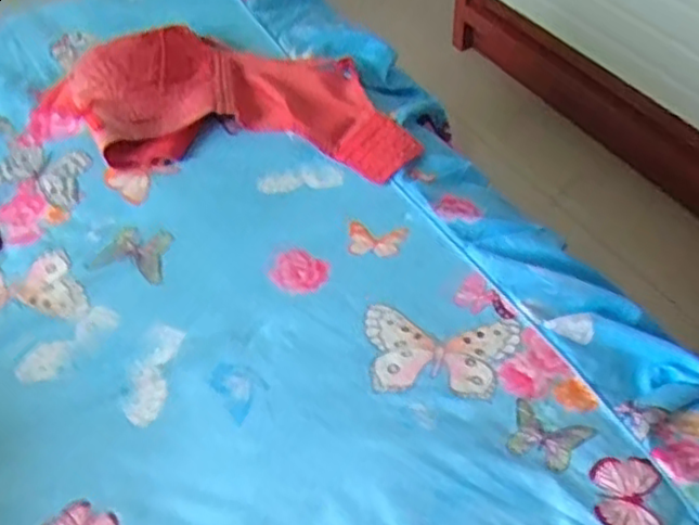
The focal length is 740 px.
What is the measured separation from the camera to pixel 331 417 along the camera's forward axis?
55.9 centimetres

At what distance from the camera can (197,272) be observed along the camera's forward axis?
66.6 cm

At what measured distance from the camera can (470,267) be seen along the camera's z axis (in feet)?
2.130

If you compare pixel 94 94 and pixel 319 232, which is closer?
pixel 319 232

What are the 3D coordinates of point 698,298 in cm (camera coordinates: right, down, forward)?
(61.0, 6.3, 128.6)

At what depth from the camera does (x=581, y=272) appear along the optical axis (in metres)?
0.642

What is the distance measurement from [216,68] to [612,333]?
1.697 feet

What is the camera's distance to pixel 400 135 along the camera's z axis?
2.480ft

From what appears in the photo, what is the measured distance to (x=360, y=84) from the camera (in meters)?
0.799

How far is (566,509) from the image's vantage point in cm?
50.2

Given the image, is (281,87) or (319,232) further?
(281,87)

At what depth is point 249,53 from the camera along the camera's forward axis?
852 mm

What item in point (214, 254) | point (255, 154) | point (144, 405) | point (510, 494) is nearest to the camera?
point (510, 494)

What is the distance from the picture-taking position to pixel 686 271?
1296 mm

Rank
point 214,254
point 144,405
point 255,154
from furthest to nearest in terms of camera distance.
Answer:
point 255,154 → point 214,254 → point 144,405

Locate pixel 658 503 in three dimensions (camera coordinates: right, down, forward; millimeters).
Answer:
(213, 166, 508)

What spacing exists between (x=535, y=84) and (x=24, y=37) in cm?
112.7

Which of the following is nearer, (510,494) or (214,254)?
(510,494)

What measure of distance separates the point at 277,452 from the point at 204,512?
6.6cm

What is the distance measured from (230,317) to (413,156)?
25.4 centimetres

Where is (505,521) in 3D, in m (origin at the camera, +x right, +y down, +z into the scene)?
(0.106, 0.176, 0.500)

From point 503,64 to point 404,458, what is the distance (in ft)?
4.556

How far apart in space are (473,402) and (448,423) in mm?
28
